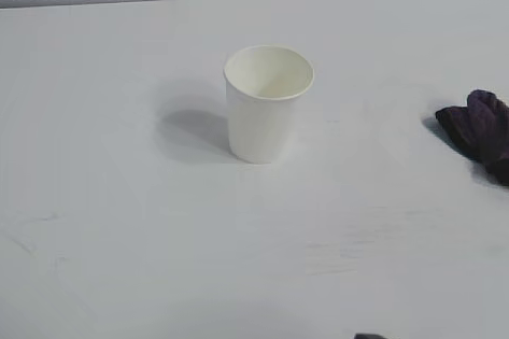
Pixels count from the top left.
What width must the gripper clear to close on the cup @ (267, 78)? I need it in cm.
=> 5.9 centimetres
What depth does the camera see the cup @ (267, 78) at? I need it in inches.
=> 19.4 inches
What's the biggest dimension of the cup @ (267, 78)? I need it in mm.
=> 96 millimetres
